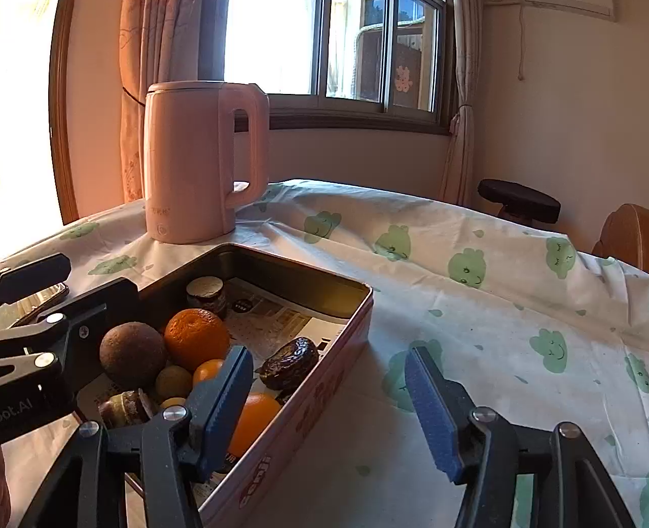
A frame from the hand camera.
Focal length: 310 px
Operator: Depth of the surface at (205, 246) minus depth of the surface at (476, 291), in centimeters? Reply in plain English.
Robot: Something like 7.4 cm.
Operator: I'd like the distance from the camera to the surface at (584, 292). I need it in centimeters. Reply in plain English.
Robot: It's roughly 25.8 cm from the lens.
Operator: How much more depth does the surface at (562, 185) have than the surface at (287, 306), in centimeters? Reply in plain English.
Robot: Close to 147.3 cm.
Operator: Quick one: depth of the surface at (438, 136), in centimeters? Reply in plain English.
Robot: Close to 197.6 cm.
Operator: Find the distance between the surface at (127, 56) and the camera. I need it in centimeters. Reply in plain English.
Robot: Depth: 64.2 cm.
